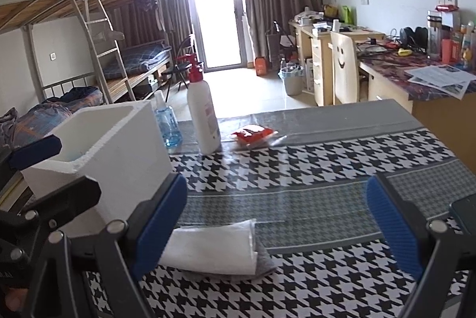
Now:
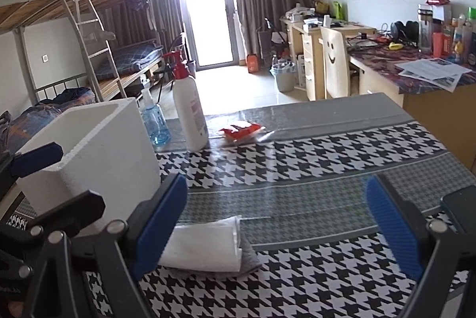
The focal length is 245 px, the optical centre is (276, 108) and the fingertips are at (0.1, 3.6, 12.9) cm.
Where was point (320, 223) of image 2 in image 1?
[333, 228]
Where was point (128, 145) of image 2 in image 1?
[143, 147]
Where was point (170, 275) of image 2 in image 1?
[184, 278]
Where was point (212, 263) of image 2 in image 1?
[227, 266]
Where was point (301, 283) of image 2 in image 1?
[315, 286]
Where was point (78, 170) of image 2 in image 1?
[92, 171]
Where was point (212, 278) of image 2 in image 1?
[226, 280]
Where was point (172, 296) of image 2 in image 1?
[186, 298]
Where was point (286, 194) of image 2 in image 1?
[299, 198]
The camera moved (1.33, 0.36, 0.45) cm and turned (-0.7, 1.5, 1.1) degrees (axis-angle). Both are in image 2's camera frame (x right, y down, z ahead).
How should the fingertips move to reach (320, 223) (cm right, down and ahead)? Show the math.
Match in image 1: (333, 228)
Lens distortion: too large to triangulate
Depth by eye ≈ 28.5 cm
Right of the camera ≈ 5.7 cm
Down from the camera ≈ 14.7 cm
From the fingertips = (right, down, depth) - fingertips = (5.7, 14.7, 28.5) - (0.1, 3.6, 12.9) = (5.6, 11.1, 15.6) cm
Between the fingers? no
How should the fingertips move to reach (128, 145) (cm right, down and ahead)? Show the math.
Match in image 1: (143, 147)
Lens distortion: too large to triangulate
Depth by eye ≈ 28.5 cm
Right of the camera ≈ -20.0 cm
Down from the camera ≈ 4.9 cm
From the fingertips = (right, down, depth) - fingertips = (-20.0, 4.9, 28.5) - (0.1, 3.6, 12.9) = (-20.1, 1.3, 15.6) cm
Between the fingers? no
